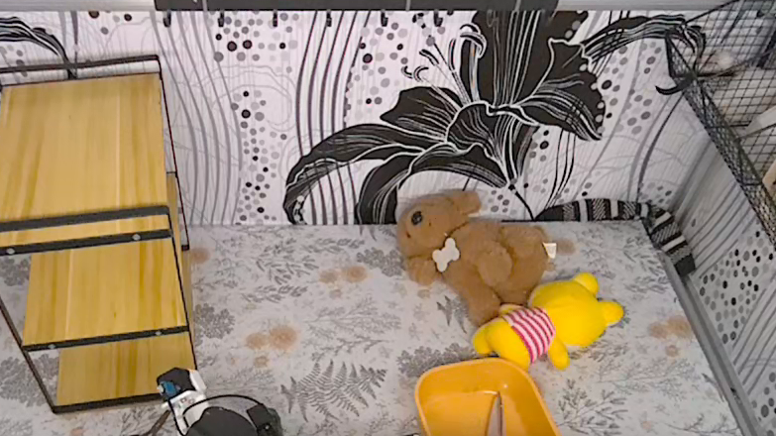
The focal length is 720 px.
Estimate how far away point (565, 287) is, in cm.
106.6
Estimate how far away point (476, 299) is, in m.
1.102
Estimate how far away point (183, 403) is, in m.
0.779
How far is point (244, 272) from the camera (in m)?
1.182
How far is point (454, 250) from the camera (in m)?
1.082
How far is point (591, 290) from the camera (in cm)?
107.2
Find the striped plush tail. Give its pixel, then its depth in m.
(576, 209), 1.238 m
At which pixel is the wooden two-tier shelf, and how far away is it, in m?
(88, 264), 0.957 m
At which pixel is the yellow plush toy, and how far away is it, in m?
(555, 320), 1.025 m
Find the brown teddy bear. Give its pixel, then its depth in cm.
(491, 268), 103.4 cm
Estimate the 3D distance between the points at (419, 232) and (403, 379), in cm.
23.2
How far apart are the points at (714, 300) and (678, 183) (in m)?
0.203
